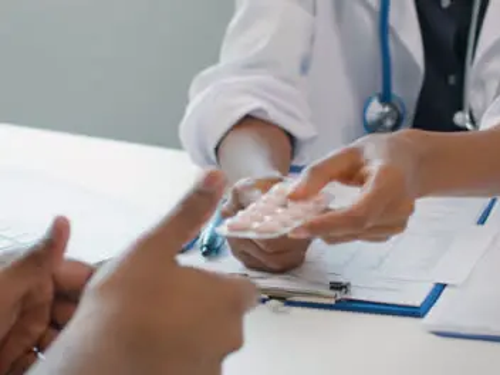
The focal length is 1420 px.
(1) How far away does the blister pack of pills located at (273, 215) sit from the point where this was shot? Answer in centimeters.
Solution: It's about 130 cm away.
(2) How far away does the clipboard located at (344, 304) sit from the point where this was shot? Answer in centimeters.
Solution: It's about 130 cm away.
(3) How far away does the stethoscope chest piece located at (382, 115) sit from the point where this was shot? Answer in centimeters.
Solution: It's about 175 cm away.
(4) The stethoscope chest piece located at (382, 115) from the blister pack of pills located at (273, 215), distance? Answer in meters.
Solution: It comes to 0.48 m.
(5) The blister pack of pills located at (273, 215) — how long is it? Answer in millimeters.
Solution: I'd say 107 mm.
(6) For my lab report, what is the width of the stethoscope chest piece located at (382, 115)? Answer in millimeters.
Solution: Around 47 mm across.
